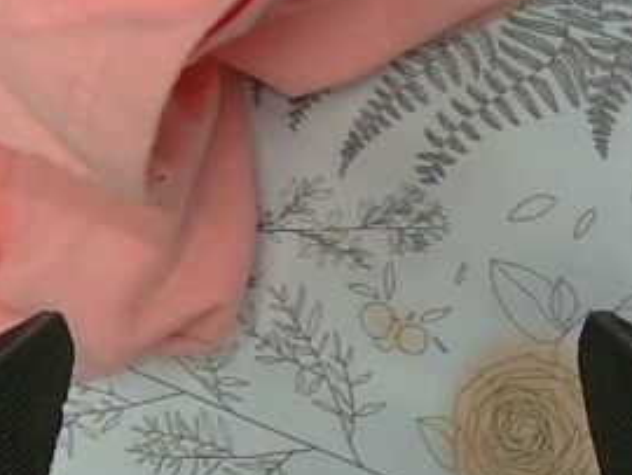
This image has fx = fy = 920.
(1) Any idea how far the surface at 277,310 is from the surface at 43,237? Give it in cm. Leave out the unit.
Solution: 6.5
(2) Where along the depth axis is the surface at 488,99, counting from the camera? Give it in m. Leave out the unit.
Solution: 0.235
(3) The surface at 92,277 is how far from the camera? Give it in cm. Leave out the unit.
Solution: 23.1
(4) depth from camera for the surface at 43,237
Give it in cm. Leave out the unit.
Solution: 24.1
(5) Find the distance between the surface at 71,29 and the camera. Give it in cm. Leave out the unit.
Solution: 19.4
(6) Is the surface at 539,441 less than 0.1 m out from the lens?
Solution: no
